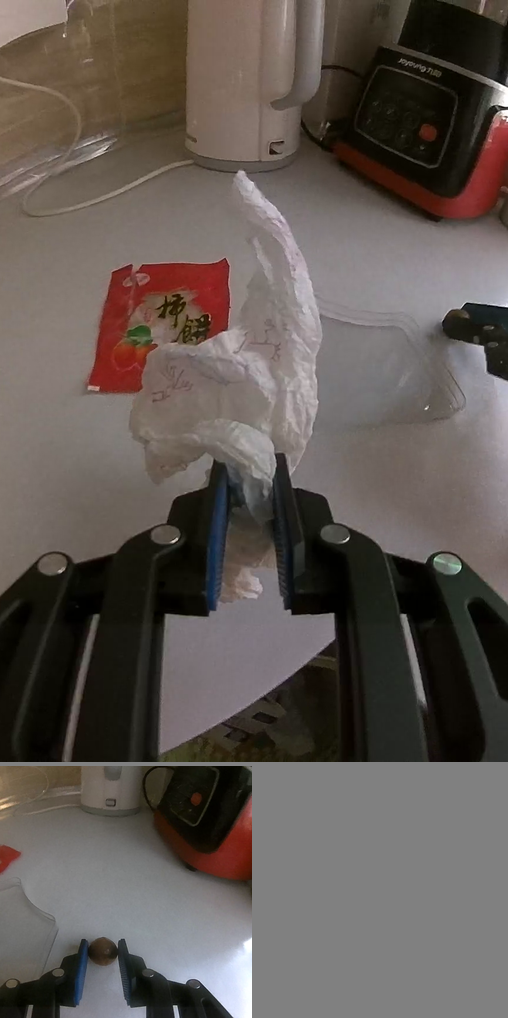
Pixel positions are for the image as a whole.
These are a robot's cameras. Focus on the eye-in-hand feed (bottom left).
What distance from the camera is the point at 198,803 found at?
0.550 feet

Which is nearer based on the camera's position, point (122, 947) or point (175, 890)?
point (122, 947)

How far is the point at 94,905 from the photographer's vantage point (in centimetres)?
15.5

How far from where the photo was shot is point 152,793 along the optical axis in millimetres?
323

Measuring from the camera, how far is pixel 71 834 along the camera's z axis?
24.1 cm

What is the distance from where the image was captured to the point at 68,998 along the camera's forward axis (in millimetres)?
56

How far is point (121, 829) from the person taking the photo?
0.881ft

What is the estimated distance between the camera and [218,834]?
16.1cm

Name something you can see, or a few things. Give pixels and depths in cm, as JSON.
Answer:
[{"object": "small brown nut shell", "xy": [103, 951], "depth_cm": 10.9}]

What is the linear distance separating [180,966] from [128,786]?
31.5cm

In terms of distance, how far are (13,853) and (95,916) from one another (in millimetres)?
178

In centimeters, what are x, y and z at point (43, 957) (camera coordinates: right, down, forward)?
(-7.1, 5.7, 11.1)

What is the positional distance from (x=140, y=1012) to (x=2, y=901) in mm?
188

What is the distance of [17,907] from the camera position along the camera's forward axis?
0.452ft

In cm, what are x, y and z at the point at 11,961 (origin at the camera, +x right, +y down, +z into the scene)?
(-10.3, 6.2, 10.1)

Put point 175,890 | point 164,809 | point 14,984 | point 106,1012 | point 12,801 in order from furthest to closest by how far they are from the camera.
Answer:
point 12,801 > point 164,809 > point 175,890 > point 106,1012 > point 14,984

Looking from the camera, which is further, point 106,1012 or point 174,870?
point 174,870

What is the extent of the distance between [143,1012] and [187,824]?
22.7cm
